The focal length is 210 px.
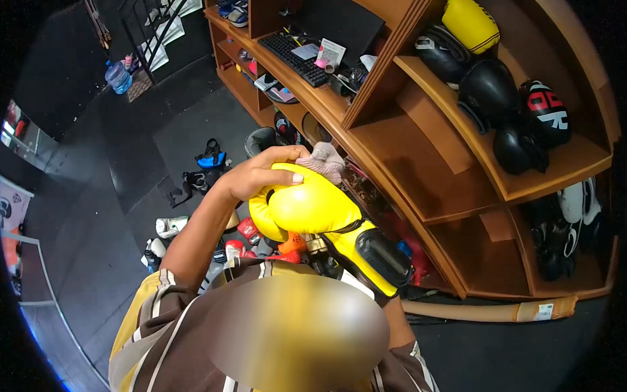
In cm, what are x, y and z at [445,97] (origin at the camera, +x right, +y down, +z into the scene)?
(32.9, -24.2, 38.7)

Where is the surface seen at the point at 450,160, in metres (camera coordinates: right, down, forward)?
(0.655, -0.165, 0.813)

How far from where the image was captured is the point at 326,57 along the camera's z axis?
2.521 feet

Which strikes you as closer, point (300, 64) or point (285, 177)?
point (285, 177)

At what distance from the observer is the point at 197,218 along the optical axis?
0.908 feet

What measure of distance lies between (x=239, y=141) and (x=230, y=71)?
753 millimetres

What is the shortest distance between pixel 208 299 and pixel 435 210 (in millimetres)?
836

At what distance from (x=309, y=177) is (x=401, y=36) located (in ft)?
1.313

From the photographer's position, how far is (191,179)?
1.331 meters

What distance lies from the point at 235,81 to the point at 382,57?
1.582 meters

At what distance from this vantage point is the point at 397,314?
0.314 m

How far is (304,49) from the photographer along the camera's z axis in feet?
2.622

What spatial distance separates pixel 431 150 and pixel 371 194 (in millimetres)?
402

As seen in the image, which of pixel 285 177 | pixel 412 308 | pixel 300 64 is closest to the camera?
pixel 285 177

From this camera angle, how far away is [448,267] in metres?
0.732

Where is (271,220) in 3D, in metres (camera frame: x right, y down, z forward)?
(-0.058, 0.034, 0.280)

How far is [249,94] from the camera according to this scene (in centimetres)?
150.3

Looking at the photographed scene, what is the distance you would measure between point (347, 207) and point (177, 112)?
6.521 ft

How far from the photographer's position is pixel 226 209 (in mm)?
295

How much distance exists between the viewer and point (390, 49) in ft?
1.244

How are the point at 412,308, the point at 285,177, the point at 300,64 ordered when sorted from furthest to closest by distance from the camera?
1. the point at 412,308
2. the point at 300,64
3. the point at 285,177

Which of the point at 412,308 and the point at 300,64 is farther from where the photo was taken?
the point at 412,308
